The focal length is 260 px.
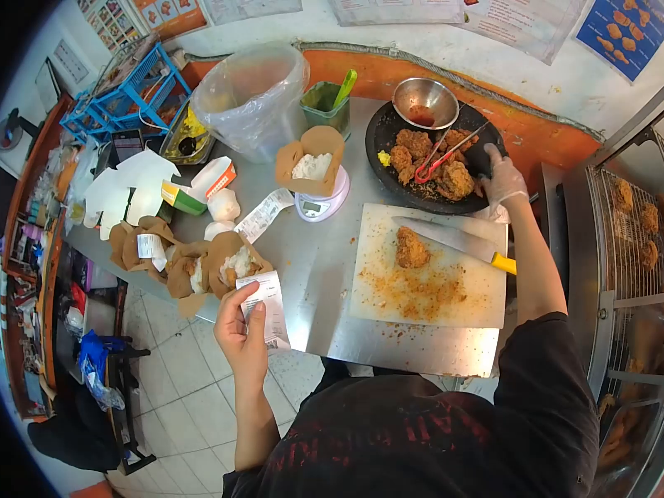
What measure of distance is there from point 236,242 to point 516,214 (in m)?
0.552

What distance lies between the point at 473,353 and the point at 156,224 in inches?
32.06

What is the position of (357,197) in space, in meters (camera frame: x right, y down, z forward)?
(0.057, -0.119, 0.586)

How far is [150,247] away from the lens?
19.51 inches

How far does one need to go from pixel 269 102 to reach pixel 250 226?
0.285 m

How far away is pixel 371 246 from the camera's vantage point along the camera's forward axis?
0.533 meters

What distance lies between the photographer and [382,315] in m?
0.500

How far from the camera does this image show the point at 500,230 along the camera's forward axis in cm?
50.1

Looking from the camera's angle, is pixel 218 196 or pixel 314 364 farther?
pixel 314 364

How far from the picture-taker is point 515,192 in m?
0.381

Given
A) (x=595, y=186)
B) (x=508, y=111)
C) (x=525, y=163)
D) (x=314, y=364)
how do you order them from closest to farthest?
(x=595, y=186), (x=508, y=111), (x=525, y=163), (x=314, y=364)

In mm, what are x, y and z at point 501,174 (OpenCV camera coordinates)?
(329, -151, 408)

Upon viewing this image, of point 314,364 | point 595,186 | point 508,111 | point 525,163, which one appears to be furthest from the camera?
point 314,364

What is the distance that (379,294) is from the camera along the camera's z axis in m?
0.508

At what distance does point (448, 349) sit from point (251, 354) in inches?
15.99

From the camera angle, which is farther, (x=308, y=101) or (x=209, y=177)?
(x=209, y=177)

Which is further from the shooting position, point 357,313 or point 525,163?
point 525,163

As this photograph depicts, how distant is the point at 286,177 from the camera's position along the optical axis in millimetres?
523

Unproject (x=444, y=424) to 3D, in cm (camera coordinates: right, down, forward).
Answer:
(10.6, 17.8, 19.3)

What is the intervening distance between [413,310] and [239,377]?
1.173 feet

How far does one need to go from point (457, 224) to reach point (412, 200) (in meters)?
0.126

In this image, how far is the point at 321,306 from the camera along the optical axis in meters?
0.531

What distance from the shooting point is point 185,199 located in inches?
21.71
